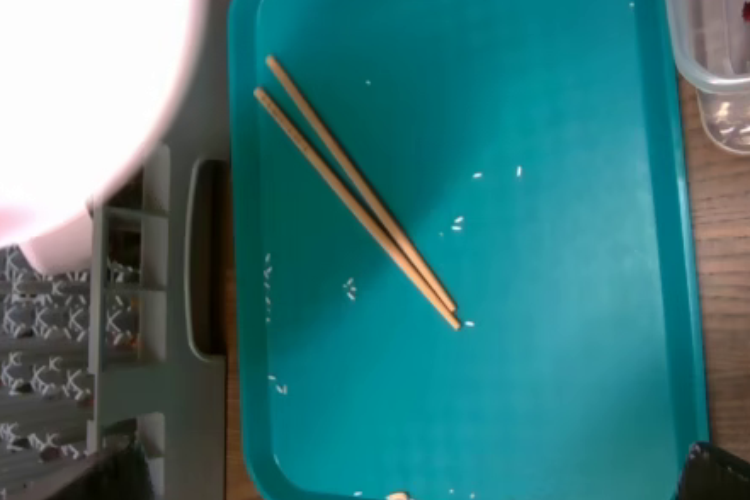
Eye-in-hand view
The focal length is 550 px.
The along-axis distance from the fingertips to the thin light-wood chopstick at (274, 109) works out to 350mm.
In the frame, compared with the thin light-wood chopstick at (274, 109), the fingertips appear lower.
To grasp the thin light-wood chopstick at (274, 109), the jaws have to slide left.
